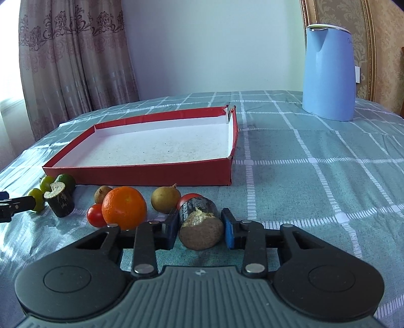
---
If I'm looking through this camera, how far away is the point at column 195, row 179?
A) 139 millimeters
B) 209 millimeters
B) 209 millimeters
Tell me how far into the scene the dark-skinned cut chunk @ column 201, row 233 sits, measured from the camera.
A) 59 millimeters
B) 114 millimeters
B) 114 millimeters
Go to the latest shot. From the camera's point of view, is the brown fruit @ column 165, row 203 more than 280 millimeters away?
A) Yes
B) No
B) No
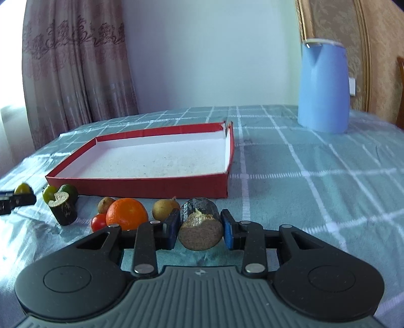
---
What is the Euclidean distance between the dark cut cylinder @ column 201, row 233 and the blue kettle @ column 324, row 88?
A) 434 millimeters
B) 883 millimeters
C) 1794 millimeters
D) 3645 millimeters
A) 434 millimeters
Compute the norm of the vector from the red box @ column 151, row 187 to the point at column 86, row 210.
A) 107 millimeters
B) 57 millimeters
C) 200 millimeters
A) 107 millimeters
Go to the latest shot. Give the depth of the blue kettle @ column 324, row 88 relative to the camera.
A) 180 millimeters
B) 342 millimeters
B) 342 millimeters
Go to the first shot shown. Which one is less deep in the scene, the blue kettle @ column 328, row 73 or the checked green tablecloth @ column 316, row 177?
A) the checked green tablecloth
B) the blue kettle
A) the checked green tablecloth
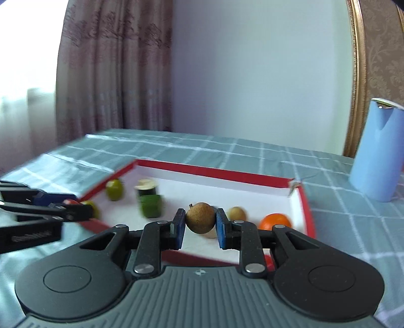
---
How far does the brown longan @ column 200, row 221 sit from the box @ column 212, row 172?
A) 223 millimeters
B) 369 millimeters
A) 223 millimeters
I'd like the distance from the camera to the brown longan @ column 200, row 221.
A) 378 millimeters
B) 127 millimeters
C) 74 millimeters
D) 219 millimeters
B) 127 millimeters
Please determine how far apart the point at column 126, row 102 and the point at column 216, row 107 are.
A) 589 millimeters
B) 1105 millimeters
A) 589 millimeters
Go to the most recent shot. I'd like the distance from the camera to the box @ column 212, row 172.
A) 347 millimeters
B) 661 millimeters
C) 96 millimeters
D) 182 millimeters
A) 347 millimeters
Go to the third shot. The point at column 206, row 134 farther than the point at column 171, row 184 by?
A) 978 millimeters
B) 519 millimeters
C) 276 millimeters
A) 978 millimeters
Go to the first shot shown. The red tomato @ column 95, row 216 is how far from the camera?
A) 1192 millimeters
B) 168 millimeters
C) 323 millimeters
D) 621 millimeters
B) 168 millimeters
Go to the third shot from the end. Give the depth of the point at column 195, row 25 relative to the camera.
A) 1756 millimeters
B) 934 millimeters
B) 934 millimeters
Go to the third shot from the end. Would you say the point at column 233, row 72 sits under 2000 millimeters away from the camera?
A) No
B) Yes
B) Yes
